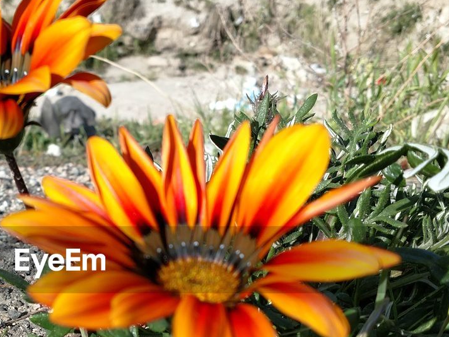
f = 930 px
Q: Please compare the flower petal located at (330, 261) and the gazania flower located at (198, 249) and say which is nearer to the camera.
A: flower petal
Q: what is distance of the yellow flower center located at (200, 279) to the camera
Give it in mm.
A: 194
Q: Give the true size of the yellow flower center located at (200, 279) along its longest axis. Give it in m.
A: 0.017
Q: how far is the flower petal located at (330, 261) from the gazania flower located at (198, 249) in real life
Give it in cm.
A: 3.7
